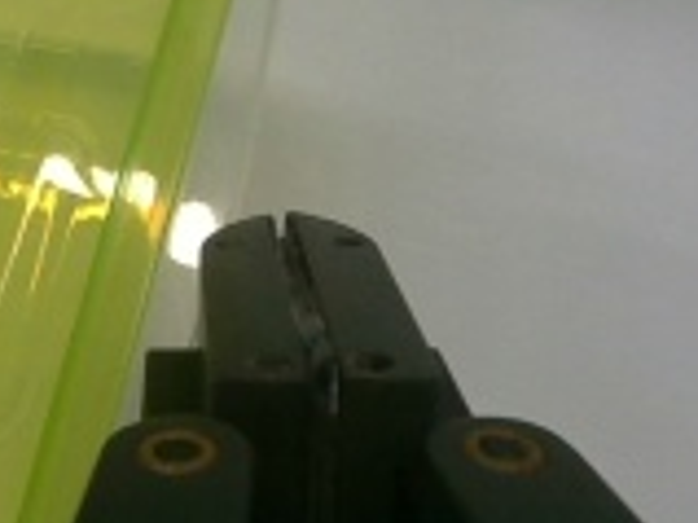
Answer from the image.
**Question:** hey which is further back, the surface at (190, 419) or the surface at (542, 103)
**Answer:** surface at (542, 103)

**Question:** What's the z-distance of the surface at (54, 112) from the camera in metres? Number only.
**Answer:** 0.165

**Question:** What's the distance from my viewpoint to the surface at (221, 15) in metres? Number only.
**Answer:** 0.166

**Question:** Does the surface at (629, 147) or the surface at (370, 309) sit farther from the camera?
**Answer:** surface at (629, 147)

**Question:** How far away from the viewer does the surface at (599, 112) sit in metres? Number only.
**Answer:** 0.158

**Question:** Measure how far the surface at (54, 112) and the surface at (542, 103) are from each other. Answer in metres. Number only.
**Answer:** 0.083

